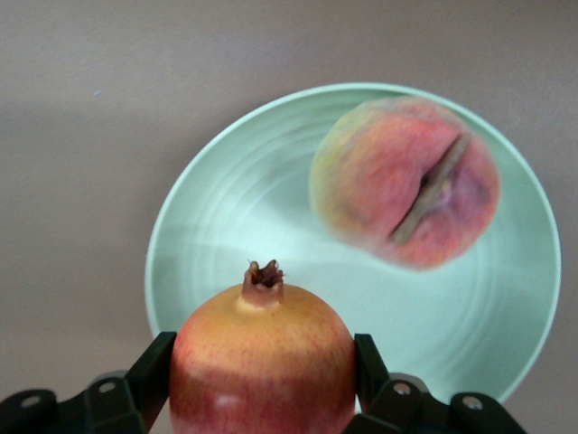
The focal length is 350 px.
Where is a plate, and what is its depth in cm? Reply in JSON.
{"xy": [462, 325], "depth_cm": 22.1}
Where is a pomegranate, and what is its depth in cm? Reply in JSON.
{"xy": [264, 361], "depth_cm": 11.0}
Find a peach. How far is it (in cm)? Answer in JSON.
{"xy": [404, 181], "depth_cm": 14.4}
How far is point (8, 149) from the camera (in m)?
0.201
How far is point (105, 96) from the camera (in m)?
0.194
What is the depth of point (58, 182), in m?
0.206
